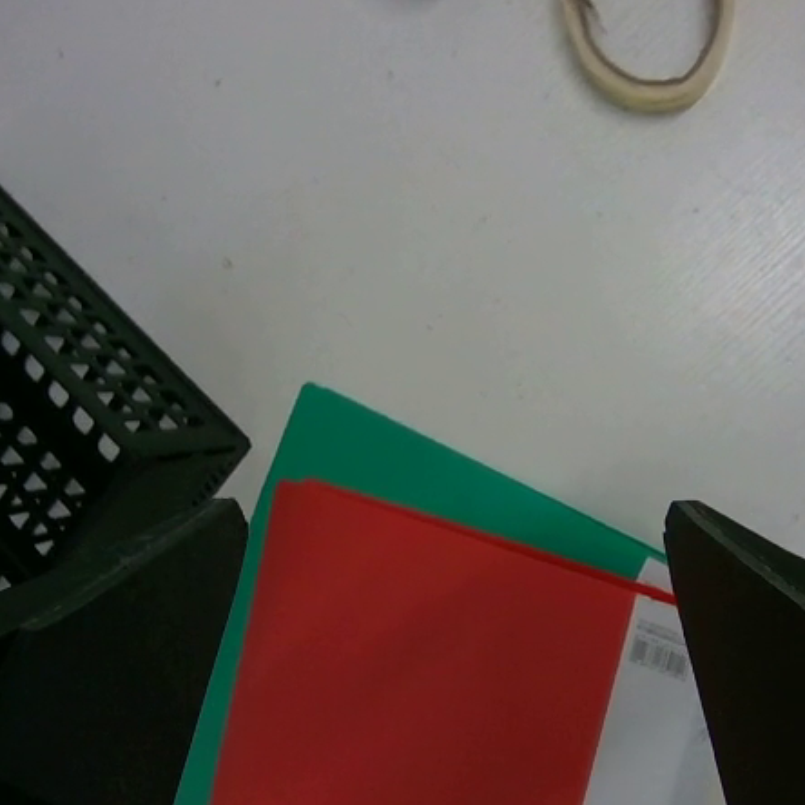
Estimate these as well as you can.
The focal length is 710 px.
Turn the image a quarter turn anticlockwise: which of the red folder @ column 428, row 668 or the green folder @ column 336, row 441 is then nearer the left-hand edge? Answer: The green folder
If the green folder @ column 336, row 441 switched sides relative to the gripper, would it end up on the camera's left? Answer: No
